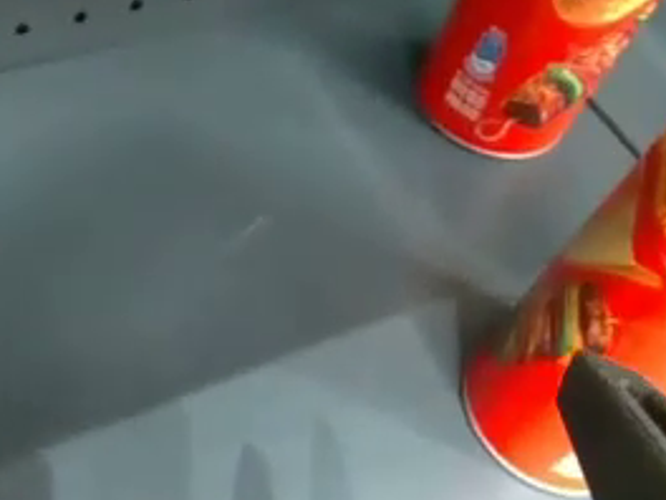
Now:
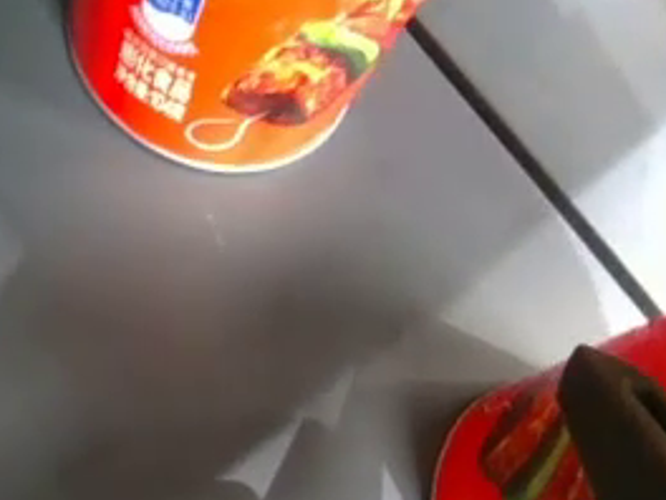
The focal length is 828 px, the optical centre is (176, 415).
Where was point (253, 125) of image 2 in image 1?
[512, 125]
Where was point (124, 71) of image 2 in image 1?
[451, 94]
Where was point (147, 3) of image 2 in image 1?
[474, 54]
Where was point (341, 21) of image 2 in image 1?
[567, 65]
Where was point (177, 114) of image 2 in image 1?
[474, 117]
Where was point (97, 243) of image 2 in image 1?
[422, 174]
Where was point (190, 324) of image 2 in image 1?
[467, 217]
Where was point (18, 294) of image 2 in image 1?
[383, 186]
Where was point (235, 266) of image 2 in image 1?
[492, 198]
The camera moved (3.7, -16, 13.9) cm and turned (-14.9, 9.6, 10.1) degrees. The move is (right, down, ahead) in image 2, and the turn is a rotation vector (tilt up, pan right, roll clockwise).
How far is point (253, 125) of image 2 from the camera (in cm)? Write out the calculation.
Same point in image 1: (512, 125)
Lens distortion: small
Without the rotation = (512, 125) rotated by (14.9, -9.6, -10.1) degrees = (316, -174)
Shift in y = -174 − 125 = -299 px
Pixels from centre = -174 − 415 = -589 px
Depth = (focal length × move down − pixels from centre × move ahead) / shift = (828 × (-16) − (-589) × 13.9) / (-299) = (-13248 − (-8187.1)) / (-299) = -5060.9 / (-299) = 16.9 cm
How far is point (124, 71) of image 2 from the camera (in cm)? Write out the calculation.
Same point in image 1: (451, 94)
Lens distortion: small
Without the rotation = (451, 94) rotated by (14.9, -9.6, -10.1) degrees = (247, -208)
Shift in y = -208 − 71 = -279 px
Pixels from centre = -208 − 415 = -623 px
Depth = (focal length × move down − pixels from centre × move ahead) / shift = (828 × (-16) − (-623) × 13.9) / (-279) = (-13248 − (-8659.7)) / (-279) = -4588.3 / (-279) = 16.4 cm
